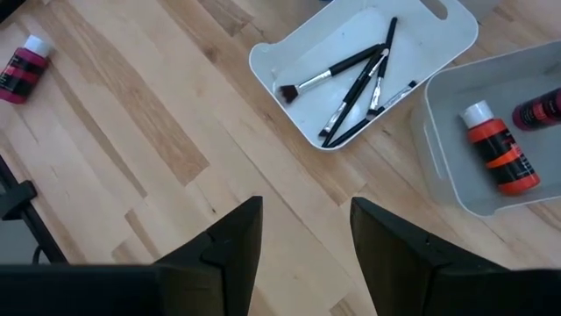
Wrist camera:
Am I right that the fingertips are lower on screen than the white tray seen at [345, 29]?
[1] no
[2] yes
2
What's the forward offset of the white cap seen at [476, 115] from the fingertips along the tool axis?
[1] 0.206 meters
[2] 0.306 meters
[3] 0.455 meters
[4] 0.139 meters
1
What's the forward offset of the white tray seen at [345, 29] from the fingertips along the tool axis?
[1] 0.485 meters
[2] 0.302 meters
2
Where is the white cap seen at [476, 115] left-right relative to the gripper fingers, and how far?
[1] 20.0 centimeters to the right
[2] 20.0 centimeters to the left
1
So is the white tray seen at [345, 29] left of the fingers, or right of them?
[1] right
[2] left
1
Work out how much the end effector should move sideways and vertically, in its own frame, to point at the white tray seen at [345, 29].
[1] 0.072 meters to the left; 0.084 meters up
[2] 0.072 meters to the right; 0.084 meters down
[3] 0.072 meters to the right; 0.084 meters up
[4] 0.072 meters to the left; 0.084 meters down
3
